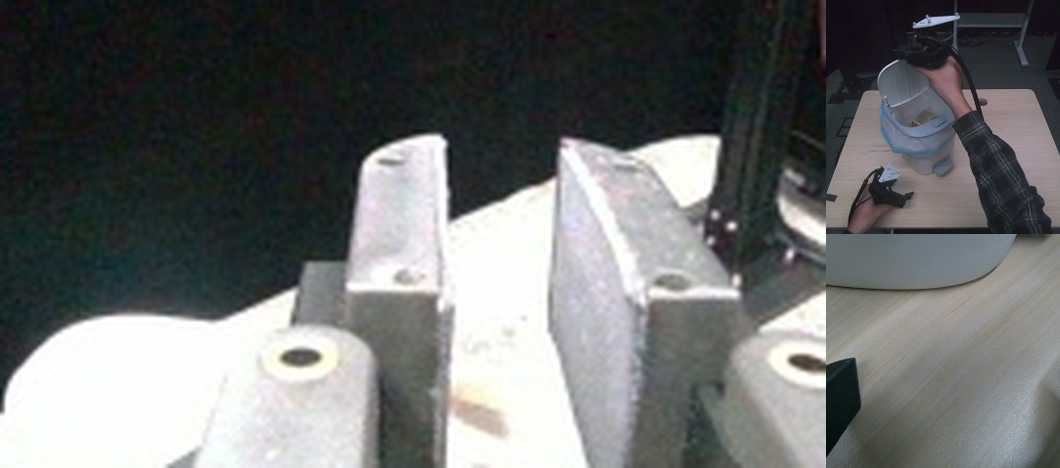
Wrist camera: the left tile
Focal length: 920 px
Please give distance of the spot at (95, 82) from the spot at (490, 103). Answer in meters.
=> 0.575 meters
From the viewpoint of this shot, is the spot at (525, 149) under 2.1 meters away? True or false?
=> true
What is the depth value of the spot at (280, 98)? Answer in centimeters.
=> 114.8 centimeters
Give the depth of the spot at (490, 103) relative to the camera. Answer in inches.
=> 52.7 inches
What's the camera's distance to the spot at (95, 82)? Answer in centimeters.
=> 100.8 centimeters
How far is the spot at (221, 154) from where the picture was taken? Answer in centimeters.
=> 115.0 centimeters
